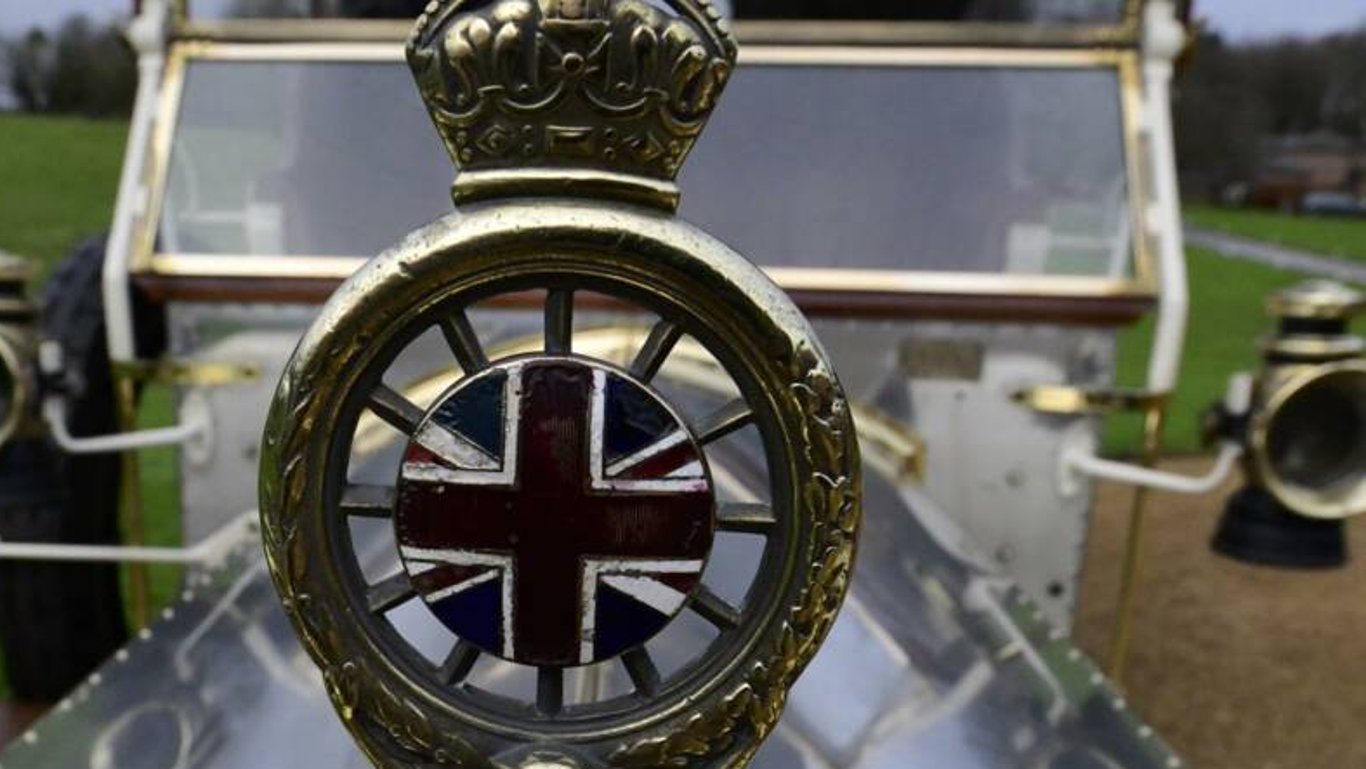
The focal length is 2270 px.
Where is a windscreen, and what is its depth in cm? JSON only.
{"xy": [733, 184], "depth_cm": 242.3}
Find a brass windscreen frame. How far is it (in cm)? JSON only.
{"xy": [754, 56], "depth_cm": 246.9}
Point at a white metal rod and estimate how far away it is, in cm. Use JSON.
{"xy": [101, 552], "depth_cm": 252.4}
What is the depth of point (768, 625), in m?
1.324
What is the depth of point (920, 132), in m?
2.447
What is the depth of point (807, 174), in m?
2.433
